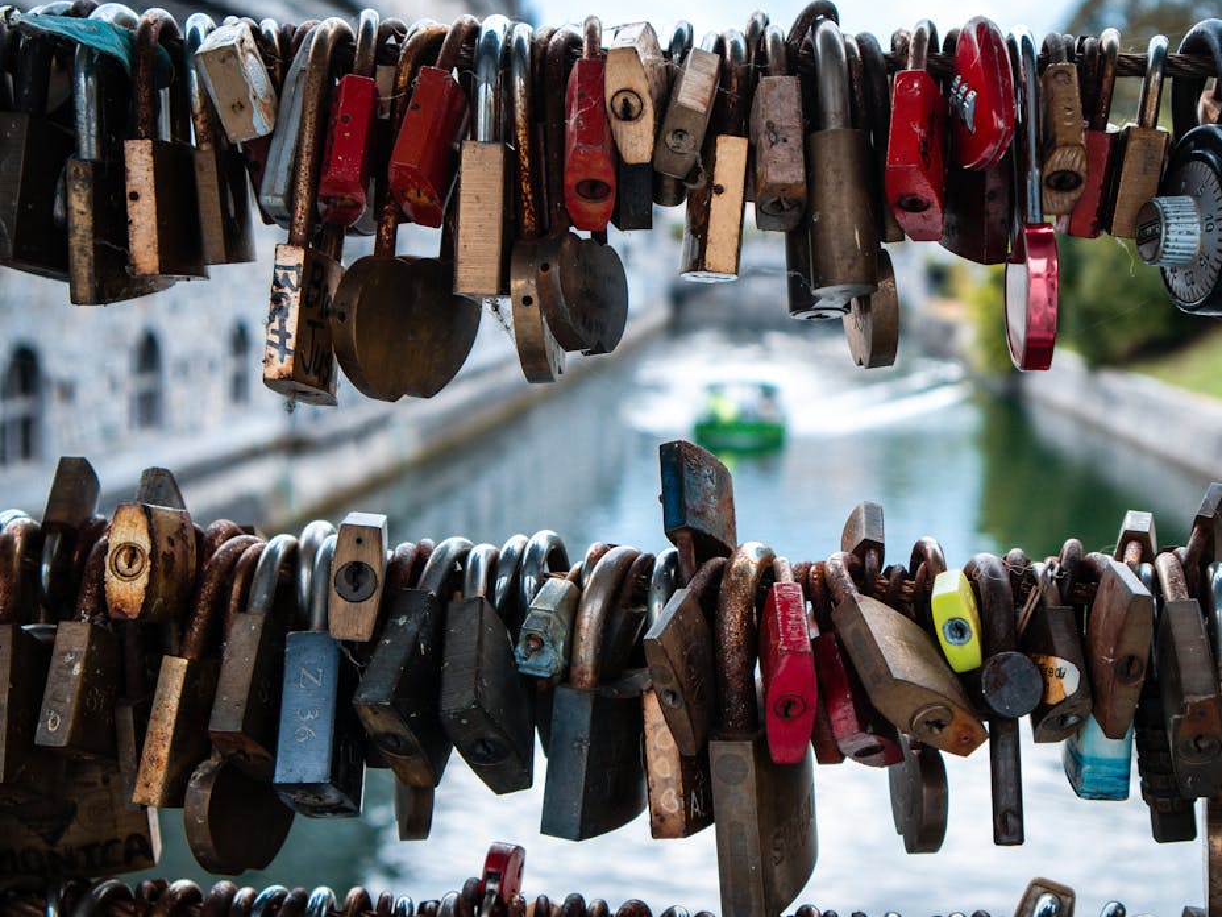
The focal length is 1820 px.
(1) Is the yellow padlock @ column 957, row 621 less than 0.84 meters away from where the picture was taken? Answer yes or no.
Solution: Yes
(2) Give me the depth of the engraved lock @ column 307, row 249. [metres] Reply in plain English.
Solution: The engraved lock @ column 307, row 249 lies at roughly 0.484 meters from the camera.
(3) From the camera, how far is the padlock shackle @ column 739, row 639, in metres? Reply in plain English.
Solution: The camera sees the padlock shackle @ column 739, row 639 at a depth of 0.490 meters.
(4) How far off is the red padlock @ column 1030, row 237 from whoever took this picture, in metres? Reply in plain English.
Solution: Measured from the camera, the red padlock @ column 1030, row 237 is 0.479 meters away.
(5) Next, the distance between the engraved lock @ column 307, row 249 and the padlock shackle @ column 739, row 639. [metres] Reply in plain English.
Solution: The padlock shackle @ column 739, row 639 lies at a distance from the engraved lock @ column 307, row 249 of about 0.155 meters.
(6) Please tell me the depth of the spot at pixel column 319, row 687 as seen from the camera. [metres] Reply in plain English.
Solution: The distance from the camera to the spot at pixel column 319, row 687 is 0.506 meters.
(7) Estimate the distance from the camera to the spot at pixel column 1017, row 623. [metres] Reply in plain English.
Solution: The distance from the camera to the spot at pixel column 1017, row 623 is 0.507 meters.
